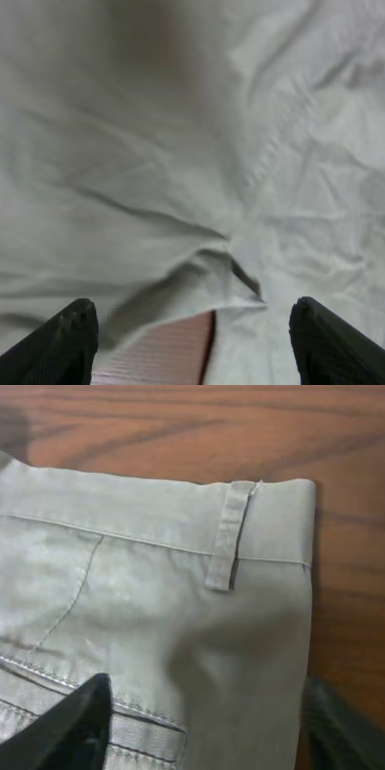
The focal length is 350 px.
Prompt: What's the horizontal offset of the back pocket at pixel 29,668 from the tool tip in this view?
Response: Left 0.080 metres

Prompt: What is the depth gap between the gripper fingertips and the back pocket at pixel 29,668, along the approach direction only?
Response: 0.050 metres

